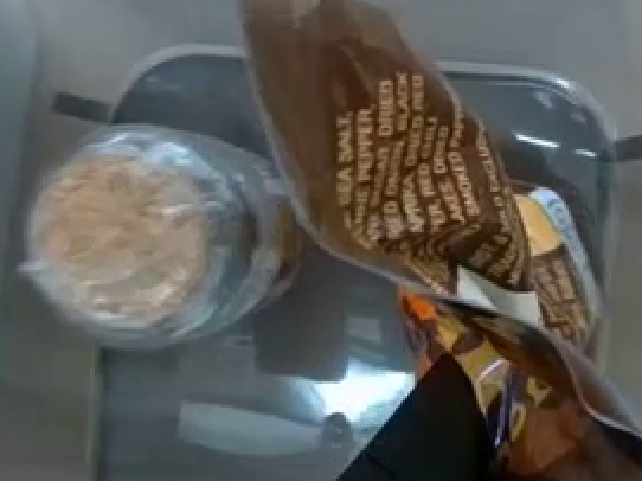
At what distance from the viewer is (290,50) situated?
10.0cm

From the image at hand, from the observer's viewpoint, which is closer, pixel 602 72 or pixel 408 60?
pixel 408 60

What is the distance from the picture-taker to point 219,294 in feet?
0.466

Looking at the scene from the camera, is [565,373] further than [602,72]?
No

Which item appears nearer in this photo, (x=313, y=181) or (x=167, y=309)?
(x=313, y=181)

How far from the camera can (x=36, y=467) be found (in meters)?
0.208

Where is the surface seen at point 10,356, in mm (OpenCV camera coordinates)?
(-78, 30, 208)

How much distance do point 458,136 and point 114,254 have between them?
2.66 inches

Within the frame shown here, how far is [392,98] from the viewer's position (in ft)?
0.323

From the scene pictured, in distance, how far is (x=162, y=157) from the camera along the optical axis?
0.140 m

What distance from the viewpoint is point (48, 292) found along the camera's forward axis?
0.450 ft

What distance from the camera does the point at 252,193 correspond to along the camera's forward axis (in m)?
0.149

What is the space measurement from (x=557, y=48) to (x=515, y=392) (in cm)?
10.7

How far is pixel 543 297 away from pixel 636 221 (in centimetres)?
9.5

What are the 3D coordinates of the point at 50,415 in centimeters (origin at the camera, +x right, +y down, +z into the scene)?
(-6.8, 4.5, 20.7)

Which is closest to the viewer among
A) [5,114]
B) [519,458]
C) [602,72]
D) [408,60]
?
[519,458]

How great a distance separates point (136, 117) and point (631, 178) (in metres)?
0.122

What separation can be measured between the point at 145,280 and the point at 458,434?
7.4cm

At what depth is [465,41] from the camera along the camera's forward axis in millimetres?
178

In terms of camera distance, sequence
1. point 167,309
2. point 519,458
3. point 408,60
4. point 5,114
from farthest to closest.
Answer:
1. point 5,114
2. point 167,309
3. point 408,60
4. point 519,458

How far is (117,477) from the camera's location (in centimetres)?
20.4

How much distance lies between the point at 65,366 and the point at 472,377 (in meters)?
0.140

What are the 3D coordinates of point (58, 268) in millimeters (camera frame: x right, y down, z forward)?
(-44, 5, 137)
